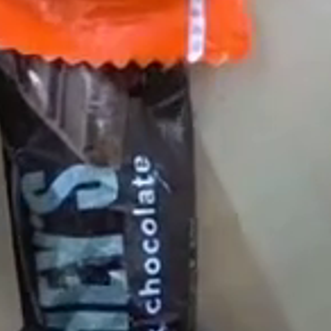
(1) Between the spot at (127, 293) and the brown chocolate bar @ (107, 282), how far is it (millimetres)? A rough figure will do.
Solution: 3 millimetres
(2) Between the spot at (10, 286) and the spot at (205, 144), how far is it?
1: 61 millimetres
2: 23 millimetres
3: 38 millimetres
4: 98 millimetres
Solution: 3
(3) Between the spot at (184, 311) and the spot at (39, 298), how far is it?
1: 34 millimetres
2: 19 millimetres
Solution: 2
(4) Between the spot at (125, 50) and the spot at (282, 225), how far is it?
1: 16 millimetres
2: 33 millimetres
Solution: 2
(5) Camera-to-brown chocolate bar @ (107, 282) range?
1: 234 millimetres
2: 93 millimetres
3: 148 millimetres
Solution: 2
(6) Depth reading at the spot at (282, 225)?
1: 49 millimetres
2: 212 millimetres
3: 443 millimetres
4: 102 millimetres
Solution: 4
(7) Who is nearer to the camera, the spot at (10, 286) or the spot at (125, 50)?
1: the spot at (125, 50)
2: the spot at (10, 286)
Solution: 1
